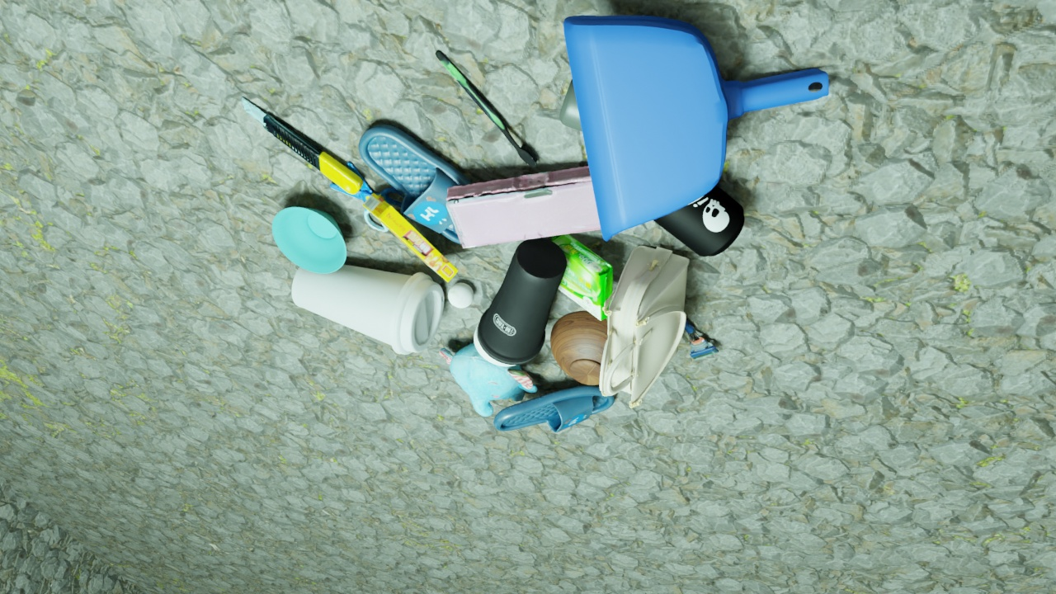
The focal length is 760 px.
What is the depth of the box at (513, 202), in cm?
99.3
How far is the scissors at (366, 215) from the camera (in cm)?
111.0
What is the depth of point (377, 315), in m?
1.139
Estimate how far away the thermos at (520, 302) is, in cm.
110.3
